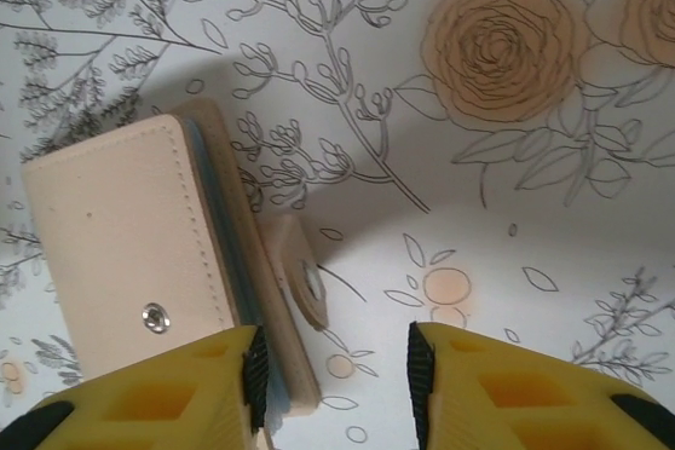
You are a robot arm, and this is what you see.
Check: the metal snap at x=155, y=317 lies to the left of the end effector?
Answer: yes
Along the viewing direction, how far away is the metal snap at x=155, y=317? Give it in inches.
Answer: about 5.0 inches
